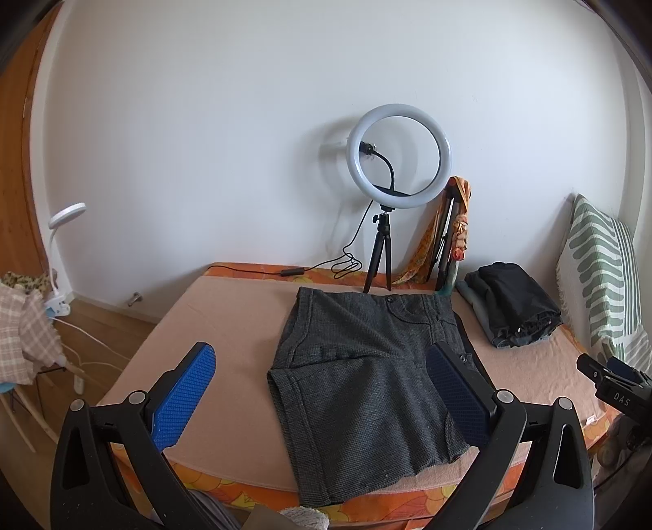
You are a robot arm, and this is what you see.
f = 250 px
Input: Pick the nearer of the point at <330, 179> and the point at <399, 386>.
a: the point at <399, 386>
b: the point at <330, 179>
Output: a
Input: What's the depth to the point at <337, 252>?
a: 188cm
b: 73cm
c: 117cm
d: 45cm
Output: b
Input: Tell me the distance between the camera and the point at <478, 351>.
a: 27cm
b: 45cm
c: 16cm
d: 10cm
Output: b
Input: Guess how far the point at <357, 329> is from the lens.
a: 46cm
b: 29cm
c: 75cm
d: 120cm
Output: a
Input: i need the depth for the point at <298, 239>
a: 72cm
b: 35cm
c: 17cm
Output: a
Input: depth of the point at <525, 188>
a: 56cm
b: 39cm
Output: a
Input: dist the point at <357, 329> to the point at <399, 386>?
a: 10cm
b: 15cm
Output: b
